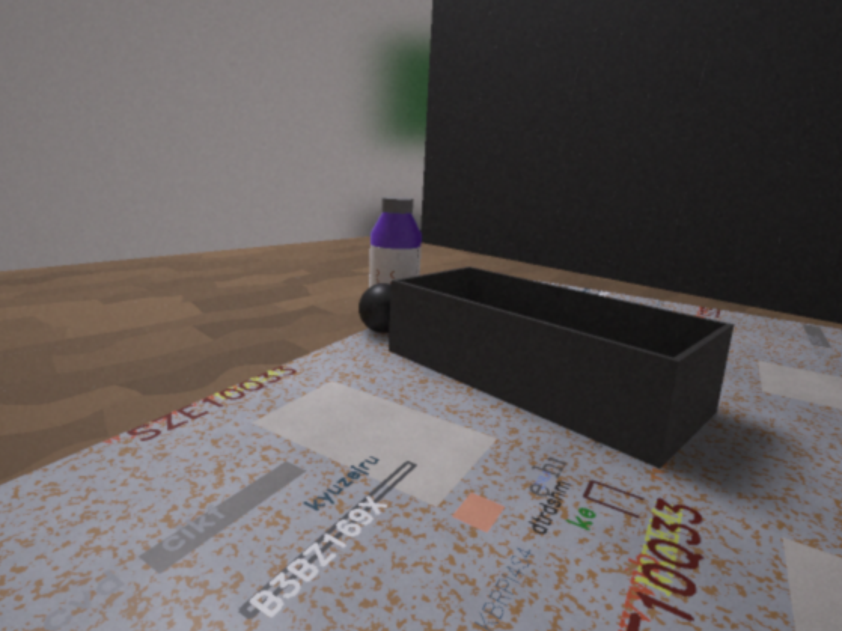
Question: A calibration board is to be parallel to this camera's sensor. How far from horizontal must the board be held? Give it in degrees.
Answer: roughly 73 degrees

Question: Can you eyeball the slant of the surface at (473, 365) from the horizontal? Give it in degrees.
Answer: roughly 90 degrees

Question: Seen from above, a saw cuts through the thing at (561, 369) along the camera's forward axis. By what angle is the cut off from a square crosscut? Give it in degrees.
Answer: roughly 44 degrees

